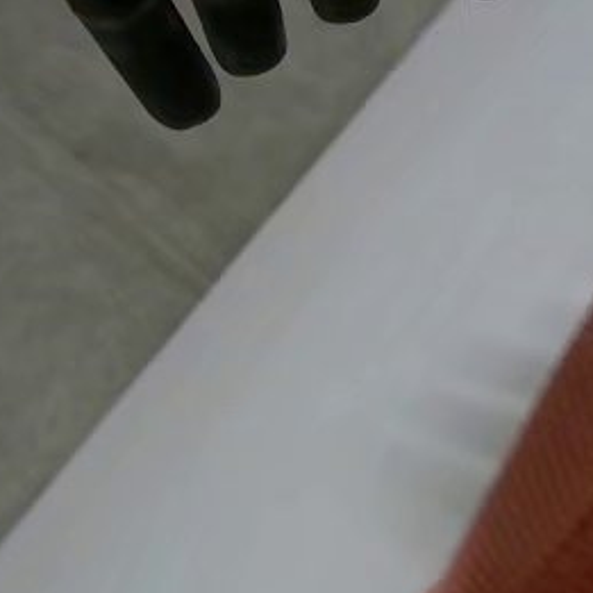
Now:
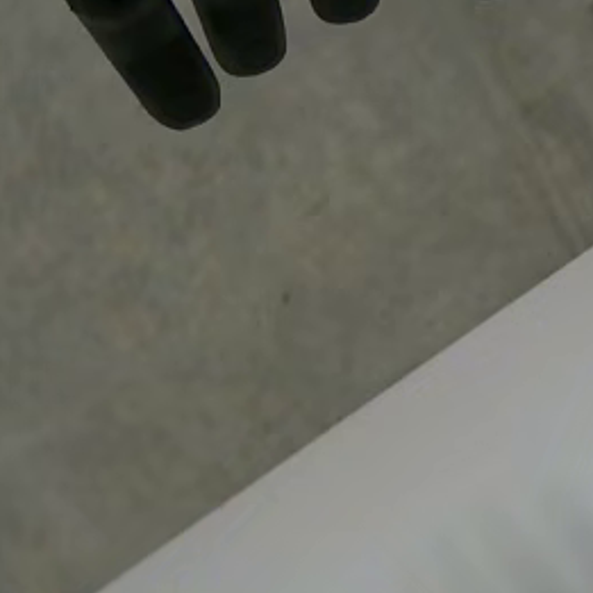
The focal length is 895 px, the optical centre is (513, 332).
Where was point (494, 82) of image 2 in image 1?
[27, 132]
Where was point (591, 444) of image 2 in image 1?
[206, 525]
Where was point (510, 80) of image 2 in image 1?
[47, 124]
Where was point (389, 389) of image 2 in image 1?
[29, 516]
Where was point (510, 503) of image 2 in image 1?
out of view
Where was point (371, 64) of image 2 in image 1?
out of view
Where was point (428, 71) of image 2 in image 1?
out of view
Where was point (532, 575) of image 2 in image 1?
out of view
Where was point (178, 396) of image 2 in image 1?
out of view
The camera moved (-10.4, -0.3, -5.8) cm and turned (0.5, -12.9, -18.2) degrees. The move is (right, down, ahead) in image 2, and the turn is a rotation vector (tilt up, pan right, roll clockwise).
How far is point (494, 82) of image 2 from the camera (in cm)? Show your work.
Match in image 1: (27, 132)
Lens distortion: small
With the camera's turn undone = (27, 132) rotated by (-0.5, 12.9, 18.2) degrees = (336, 56)
Disparity in x = 336 − 494 = -158 px
Pixels from centre = 336 − 513 = -177 px
Depth = (focal length × move right − pixels from centre × move ahead) / disparity = (895 × (-10.4) − (-177) × (-5.8)) / (-158) = (-9308 − 1026.6) / (-158) = -10334.6 / (-158) = 65.4 cm
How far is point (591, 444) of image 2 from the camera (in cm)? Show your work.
Match in image 1: (206, 525)
Lens distortion: small
With the camera's turn undone = (206, 525) rotated by (-0.5, 12.9, 18.2) degrees = (372, 453)
Disparity in x = 372 − 591 = -219 px
Pixels from centre = 372 − 513 = -141 px
Depth = (focal length × move right − pixels from centre × move ahead) / disparity = (895 × (-10.4) − (-141) × (-5.8)) / (-219) = (-9308 − 817.8) / (-219) = -10125.8 / (-219) = 46.2 cm
